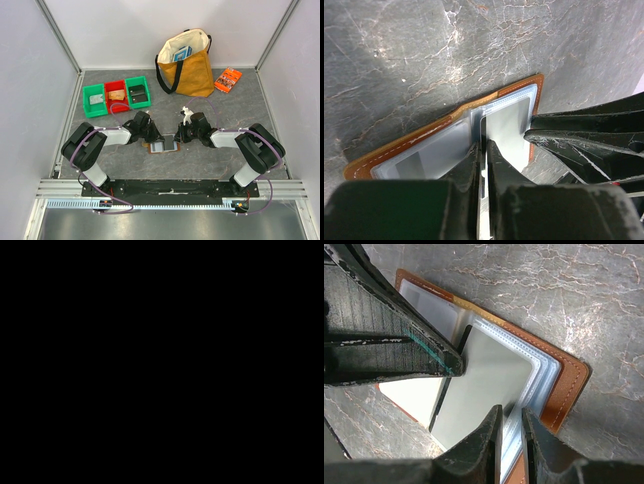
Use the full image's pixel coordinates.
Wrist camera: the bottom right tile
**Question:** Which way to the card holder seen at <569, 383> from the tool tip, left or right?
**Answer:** The card holder seen at <569, 383>? right.

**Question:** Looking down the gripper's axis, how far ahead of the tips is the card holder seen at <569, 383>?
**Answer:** That'd be 0.2 in.

